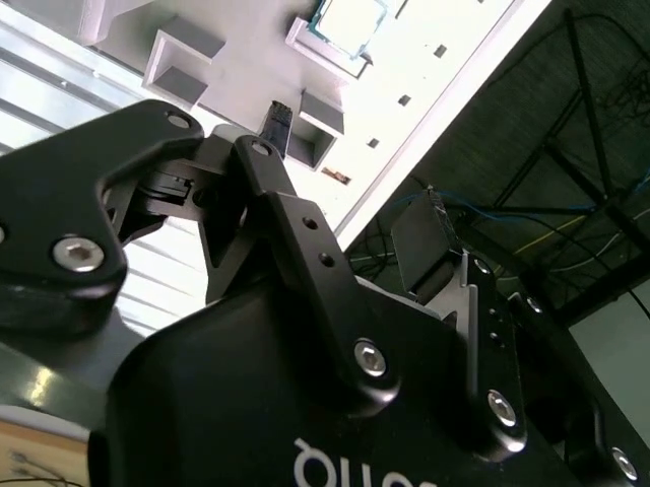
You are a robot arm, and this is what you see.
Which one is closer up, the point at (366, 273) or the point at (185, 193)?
point at (185, 193)

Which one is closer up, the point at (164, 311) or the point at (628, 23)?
point at (164, 311)

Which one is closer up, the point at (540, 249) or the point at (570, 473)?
point at (570, 473)

